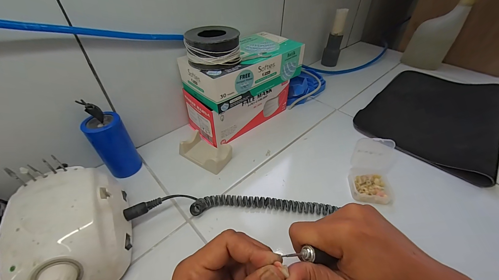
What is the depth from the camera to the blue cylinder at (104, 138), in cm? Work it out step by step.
Edges: (80, 99), (134, 174)
Real span across the line of sight ≈ 14.0 cm
Span in the image = √((134 - 80)² + (174 - 99)²) = 92 px
Focal length ≈ 210 px
Depth = focal length · real span / span in the image = 210 · 14.0 / 92 = 32.0 cm
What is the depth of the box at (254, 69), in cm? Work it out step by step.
Edges: (183, 86), (304, 48)
Real span across the line of sight ≈ 23.8 cm
Span in the image = √((304 - 183)² + (86 - 48)²) = 127 px
Depth = focal length · real span / span in the image = 210 · 23.8 / 127 = 39.4 cm
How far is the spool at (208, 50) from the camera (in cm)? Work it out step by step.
Edges: (185, 46), (239, 46)
Real span across the line of sight ≈ 8.5 cm
Span in the image = 239 - 185 = 54 px
Depth = focal length · real span / span in the image = 210 · 8.5 / 54 = 33.1 cm
